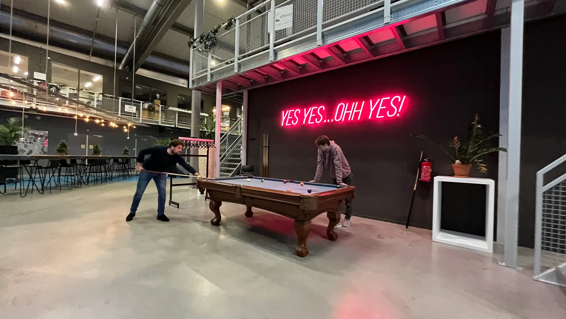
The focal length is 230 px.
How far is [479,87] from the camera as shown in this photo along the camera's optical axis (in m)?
4.01

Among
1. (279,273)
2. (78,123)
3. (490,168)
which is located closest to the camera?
(279,273)

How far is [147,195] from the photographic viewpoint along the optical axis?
7.13 m

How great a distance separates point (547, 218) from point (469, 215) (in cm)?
152

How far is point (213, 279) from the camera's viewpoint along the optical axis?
7.87 feet

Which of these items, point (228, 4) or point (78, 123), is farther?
point (78, 123)

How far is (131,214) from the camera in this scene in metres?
4.50

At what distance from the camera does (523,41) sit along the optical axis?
143 inches

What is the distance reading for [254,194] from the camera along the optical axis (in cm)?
337

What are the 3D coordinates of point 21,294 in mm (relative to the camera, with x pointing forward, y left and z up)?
(2072, 2358, -1209)

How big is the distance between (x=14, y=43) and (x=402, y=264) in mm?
18016

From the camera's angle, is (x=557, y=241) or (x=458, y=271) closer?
(x=458, y=271)

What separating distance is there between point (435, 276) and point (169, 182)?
10.4m

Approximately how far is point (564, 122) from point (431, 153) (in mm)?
1714

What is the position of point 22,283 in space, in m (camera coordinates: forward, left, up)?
(2.24, 2.54, -1.21)

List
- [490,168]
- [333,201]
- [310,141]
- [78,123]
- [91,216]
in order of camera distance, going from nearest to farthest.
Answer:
[333,201]
[490,168]
[91,216]
[310,141]
[78,123]

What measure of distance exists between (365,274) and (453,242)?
6.79 feet

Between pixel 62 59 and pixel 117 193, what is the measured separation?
10.7 metres

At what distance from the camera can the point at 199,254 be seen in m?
3.04

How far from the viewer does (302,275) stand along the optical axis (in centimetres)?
253

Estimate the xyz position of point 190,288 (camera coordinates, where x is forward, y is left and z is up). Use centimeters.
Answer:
(223, 89, -125)

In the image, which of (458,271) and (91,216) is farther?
(91,216)

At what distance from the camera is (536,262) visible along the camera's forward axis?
2.61 m
